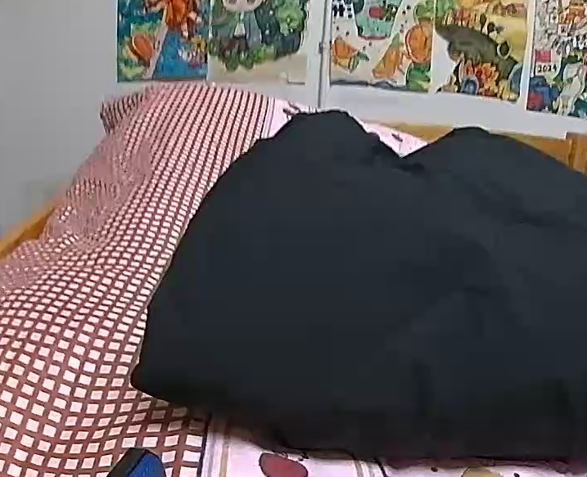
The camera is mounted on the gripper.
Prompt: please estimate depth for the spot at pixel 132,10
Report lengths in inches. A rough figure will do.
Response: approximately 48 inches

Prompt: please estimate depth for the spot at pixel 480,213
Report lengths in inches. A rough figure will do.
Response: approximately 9 inches

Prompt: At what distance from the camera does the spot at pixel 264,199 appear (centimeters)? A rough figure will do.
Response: approximately 23 centimeters

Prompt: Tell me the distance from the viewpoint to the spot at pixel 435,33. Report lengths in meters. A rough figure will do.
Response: approximately 1.21 meters

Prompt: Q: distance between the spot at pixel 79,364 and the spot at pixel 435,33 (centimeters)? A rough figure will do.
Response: approximately 123 centimeters

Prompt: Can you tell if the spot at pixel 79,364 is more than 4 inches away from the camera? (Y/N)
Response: Y

